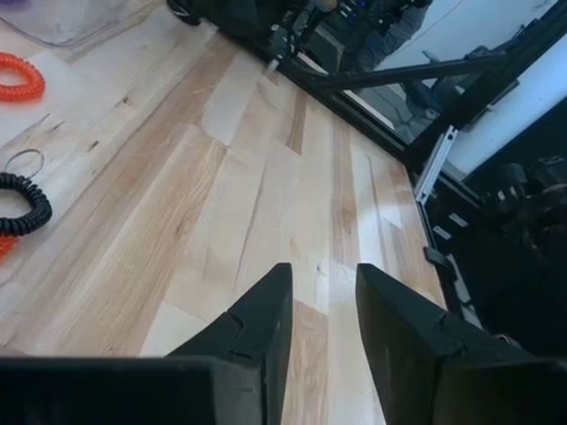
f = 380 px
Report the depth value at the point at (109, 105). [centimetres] approx. 33.3 cm
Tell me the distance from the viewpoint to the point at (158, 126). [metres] approx. 0.354 m
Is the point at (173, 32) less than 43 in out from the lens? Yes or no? yes
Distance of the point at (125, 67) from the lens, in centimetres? approx. 38.3 cm
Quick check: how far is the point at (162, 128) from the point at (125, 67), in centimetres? approx. 8.4 cm
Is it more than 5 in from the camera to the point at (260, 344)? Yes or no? no
